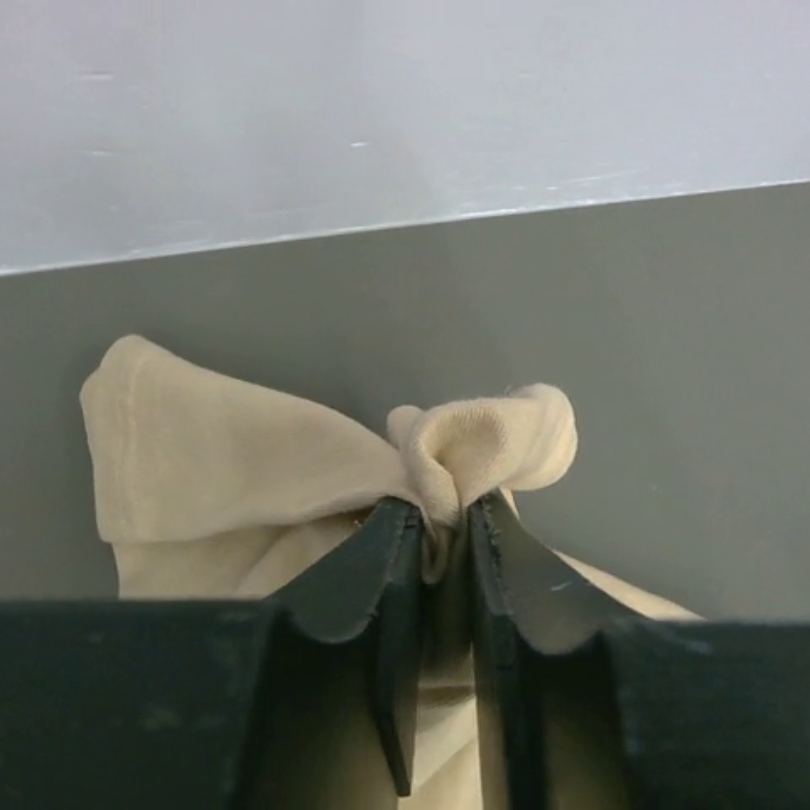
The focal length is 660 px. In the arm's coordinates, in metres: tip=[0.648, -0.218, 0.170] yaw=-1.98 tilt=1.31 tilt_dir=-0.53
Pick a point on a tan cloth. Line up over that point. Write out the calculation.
Tan cloth: pixel (232, 481)
Going straight down, the gripper lands at: (444, 490)
Gap right in the image ≈ -0.041 m
Gap up in the image ≈ 0.021 m
Image right, in the arm's axes = (cos(yaw), sin(yaw)) = (cos(-1.98), sin(-1.98)) = (-0.398, -0.917)
Image up, in the arm's axes = (-sin(yaw), cos(yaw)) = (0.917, -0.398)
Move = gap right × image right + gap up × image up = -0.041 × (-0.398, -0.917) + 0.021 × (0.917, -0.398) = (0.036, 0.029) m
Goal = tip + move = (0.648, -0.218) + (0.036, 0.029) = (0.684, -0.189) m
Distance to move = √(0.036² + 0.029²) = 0.046 m
Lined up to begin with (within 0.02 m)? 0.046 ≥ 0.02, so no
